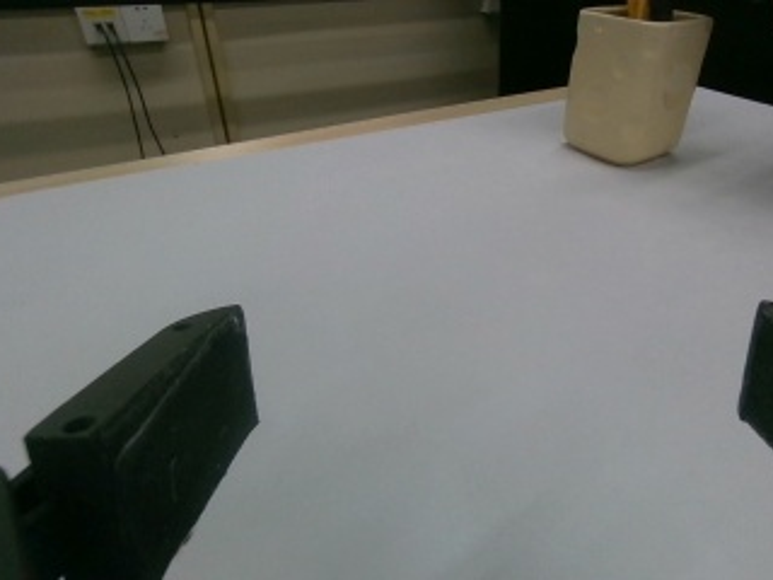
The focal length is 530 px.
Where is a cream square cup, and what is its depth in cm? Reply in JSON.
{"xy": [638, 56], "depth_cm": 37.9}
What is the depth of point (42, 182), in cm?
43.2
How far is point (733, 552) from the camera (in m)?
0.167
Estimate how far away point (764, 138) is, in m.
0.505
